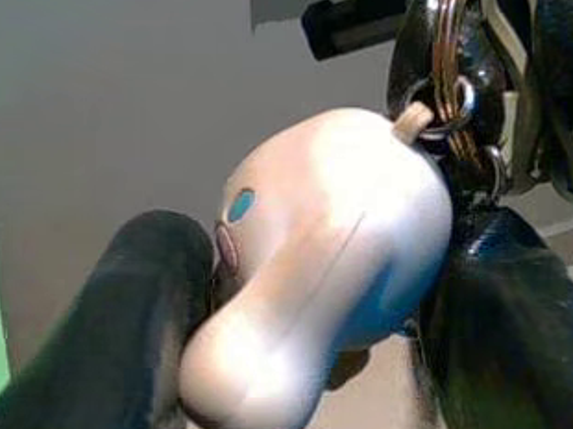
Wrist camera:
Input: Can you estimate how wide the white fob actually is? (Unit: mm) Roughly is fine. Just the number.
Output: 25
Input: What is the longest dimension of the white fob? (Unit: mm) Roughly is fine. Just the number.
Output: 37
